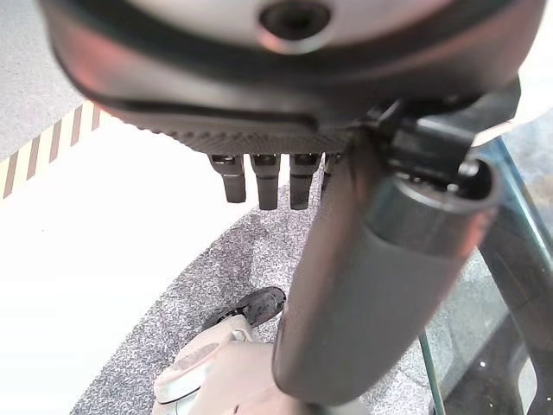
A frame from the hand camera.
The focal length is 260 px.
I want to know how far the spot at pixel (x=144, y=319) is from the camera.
0.536 metres
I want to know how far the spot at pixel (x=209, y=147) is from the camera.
0.081 metres
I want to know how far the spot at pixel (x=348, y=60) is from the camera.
0.045 metres
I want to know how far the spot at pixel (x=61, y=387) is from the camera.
0.491 metres
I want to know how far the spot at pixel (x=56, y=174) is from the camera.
0.596 metres
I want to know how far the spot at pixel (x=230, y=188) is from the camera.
0.157 metres
